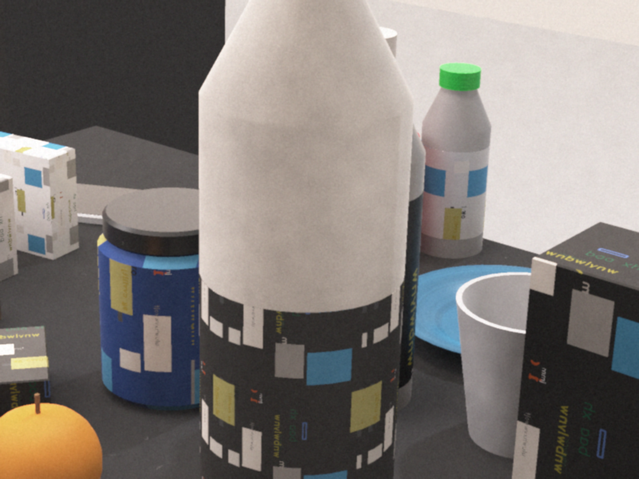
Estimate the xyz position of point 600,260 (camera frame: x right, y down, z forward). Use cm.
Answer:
(12.4, 0.9, 60.2)

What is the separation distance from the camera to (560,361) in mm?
609

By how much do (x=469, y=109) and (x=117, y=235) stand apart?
0.328 meters

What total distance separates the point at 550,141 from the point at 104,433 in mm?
3691

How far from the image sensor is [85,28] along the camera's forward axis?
275.7 centimetres

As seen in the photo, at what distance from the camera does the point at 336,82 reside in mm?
521

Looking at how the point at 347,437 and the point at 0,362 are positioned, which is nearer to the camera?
the point at 347,437

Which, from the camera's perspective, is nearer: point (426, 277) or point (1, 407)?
point (1, 407)

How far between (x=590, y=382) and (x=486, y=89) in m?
4.356

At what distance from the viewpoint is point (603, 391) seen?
599 mm

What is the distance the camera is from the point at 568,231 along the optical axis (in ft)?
11.779

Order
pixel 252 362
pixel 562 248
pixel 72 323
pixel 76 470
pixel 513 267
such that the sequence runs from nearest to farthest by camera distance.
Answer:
1. pixel 252 362
2. pixel 562 248
3. pixel 76 470
4. pixel 72 323
5. pixel 513 267

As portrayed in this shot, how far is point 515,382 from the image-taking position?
72.2 cm

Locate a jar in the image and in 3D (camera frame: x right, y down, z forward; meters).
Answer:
(151, 298), at (-0.093, 0.032, 0.755)

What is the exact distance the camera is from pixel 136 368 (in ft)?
2.538

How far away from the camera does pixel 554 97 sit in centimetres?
481.6

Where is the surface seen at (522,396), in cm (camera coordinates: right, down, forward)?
(9.3, 7.2, 62.8)

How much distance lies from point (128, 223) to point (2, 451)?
159 millimetres
